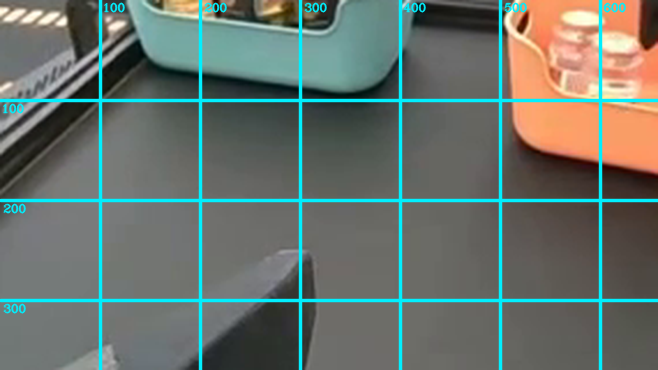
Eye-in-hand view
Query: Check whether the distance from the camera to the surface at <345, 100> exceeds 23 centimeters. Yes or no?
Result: yes
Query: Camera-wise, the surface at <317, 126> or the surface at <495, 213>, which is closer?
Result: surface at <495, 213>
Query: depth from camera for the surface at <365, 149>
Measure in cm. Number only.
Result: 47.9
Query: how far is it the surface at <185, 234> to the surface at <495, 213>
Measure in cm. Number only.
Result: 16.7
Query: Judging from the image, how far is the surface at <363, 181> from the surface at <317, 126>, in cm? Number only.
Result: 7.4
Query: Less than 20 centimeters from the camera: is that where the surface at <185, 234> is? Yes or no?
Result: no
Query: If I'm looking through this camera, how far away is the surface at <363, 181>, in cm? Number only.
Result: 44.9
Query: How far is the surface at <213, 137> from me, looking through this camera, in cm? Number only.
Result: 49.6
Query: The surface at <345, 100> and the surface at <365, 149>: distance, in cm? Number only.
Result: 6.7
